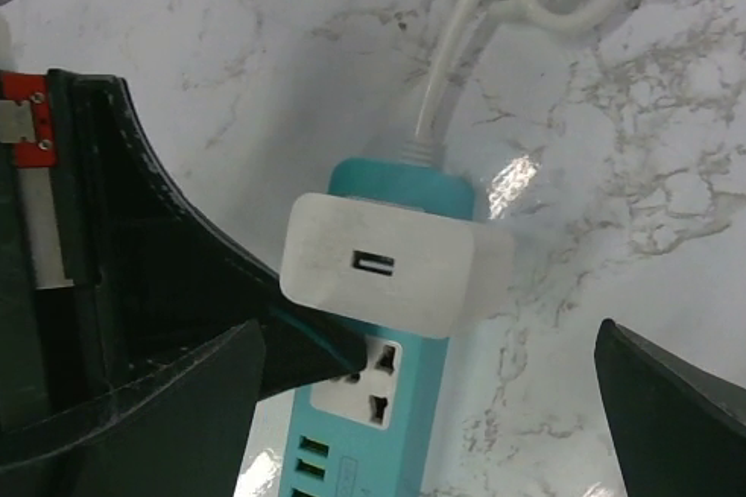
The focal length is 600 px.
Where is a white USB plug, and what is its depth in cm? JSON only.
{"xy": [392, 266], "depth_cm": 16.0}
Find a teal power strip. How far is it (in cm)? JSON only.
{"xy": [351, 474], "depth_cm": 22.5}
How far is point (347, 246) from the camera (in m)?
0.16
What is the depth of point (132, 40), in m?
0.29
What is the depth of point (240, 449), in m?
0.13
